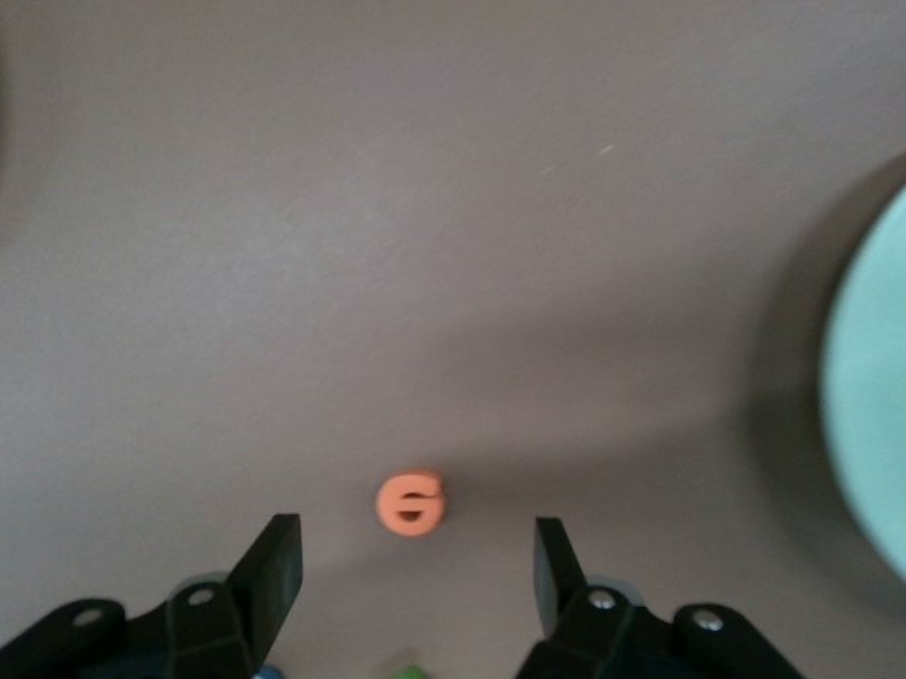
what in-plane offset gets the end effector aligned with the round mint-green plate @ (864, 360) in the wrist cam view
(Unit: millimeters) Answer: 157 right and 49 up
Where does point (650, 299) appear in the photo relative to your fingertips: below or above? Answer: above
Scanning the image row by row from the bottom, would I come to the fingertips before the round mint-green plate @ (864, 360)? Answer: yes
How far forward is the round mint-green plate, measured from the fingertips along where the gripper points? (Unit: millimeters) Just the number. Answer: 34
